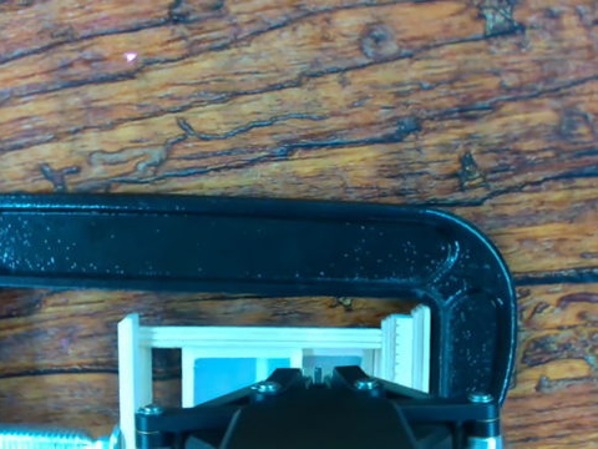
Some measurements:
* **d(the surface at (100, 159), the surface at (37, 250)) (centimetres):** 5
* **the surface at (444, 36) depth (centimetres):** 27
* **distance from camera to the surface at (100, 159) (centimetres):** 28
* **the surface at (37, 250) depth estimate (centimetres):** 27
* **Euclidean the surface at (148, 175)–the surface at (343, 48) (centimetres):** 11
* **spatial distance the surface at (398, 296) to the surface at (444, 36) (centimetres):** 13
